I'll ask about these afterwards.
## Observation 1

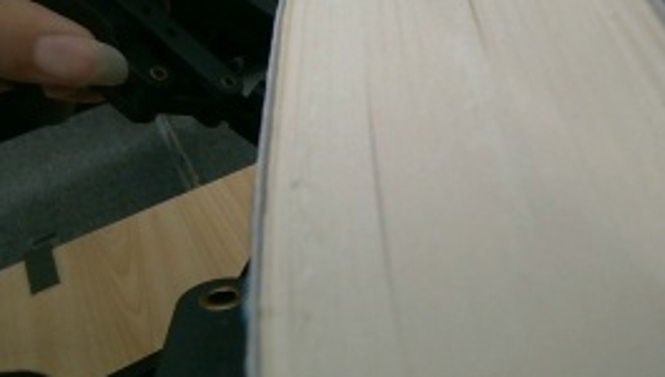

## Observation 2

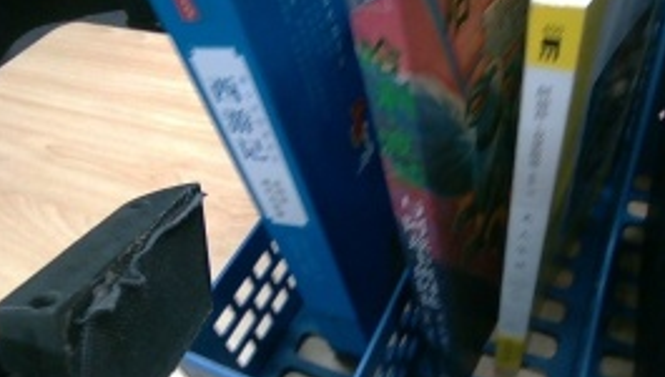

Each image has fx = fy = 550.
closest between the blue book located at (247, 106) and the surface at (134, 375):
surface at (134, 375)
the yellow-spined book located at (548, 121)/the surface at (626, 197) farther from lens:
surface at (626, 197)
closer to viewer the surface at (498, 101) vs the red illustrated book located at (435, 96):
red illustrated book located at (435, 96)
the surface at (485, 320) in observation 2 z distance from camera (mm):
292
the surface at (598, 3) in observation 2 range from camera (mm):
138
